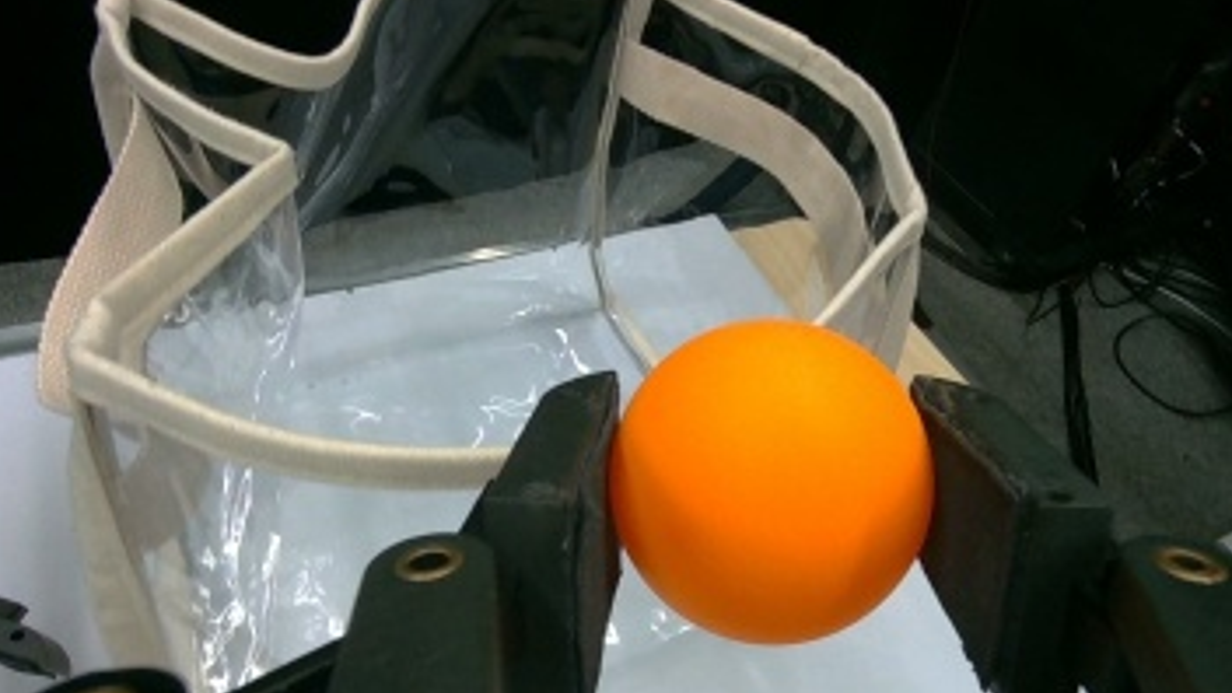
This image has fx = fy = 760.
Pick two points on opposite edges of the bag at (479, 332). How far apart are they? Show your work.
Real size ~ 24.9 cm
Edge pixels: (43, 339), (903, 327)
Apparent size = sqrt((903 - 43)**2 + (339 - 327)**2) = 860 px
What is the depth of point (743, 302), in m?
0.485
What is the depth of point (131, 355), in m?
0.148
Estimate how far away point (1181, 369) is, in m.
1.525
